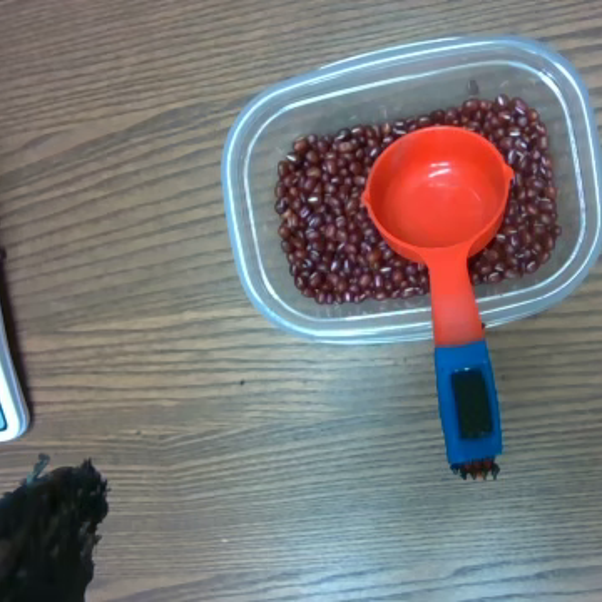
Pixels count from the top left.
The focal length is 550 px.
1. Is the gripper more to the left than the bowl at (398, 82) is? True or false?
True.
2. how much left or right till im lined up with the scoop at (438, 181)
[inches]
1.3 in right.
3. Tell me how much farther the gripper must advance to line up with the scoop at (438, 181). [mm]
195 mm.
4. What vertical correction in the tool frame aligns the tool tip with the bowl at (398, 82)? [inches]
2.3 in up.
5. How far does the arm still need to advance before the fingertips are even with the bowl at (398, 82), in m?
0.179 m.
